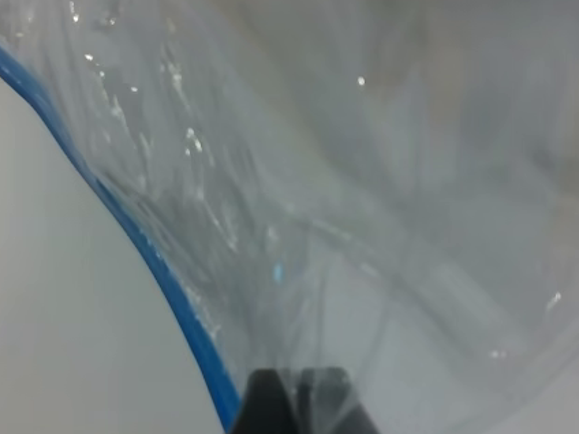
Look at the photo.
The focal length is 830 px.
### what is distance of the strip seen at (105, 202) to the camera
30.6 centimetres

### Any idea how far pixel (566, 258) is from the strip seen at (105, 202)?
17.8 centimetres

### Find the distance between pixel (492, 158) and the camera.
19.6 centimetres

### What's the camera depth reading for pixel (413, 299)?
21.0 centimetres

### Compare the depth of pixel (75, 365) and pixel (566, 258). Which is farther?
pixel (75, 365)

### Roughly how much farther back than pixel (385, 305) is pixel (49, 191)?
12.1 centimetres

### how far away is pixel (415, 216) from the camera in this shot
21.0 centimetres

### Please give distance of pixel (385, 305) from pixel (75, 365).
15.0 centimetres

